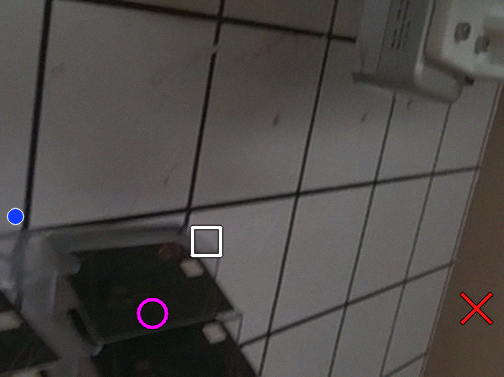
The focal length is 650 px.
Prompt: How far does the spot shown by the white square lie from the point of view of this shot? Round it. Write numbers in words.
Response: Thirty-six centimetres.

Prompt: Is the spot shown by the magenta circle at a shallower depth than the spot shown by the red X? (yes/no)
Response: Yes.

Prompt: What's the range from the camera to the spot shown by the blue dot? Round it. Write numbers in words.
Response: Twenty-six centimetres.

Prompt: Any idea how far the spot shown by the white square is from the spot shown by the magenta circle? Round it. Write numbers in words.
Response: Nine centimetres.

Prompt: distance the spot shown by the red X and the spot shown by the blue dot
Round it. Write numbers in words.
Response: Sixty centimetres.

